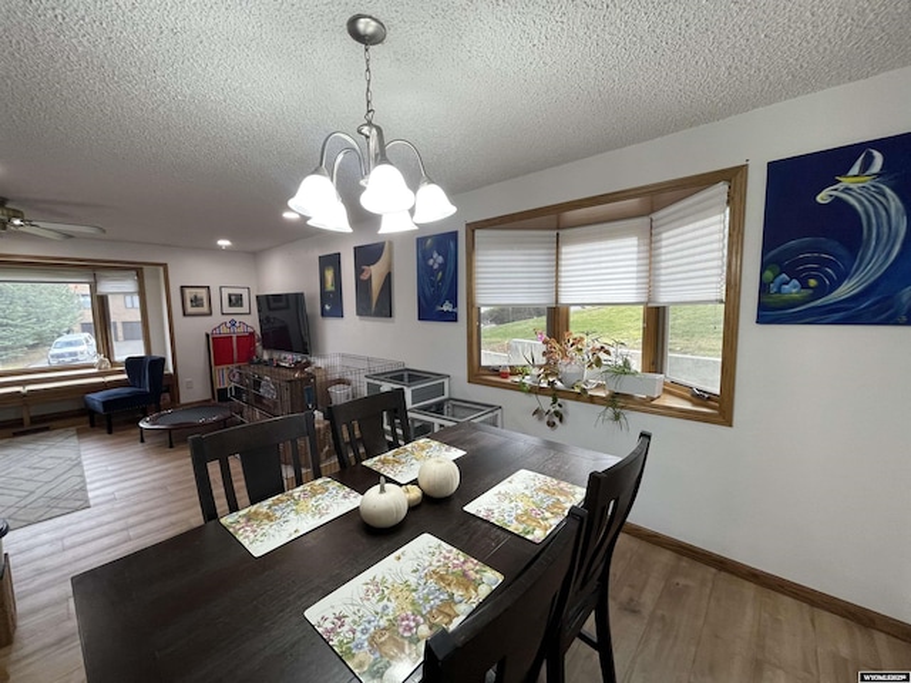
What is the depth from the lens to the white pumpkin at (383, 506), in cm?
109.0
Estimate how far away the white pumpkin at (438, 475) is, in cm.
126.9
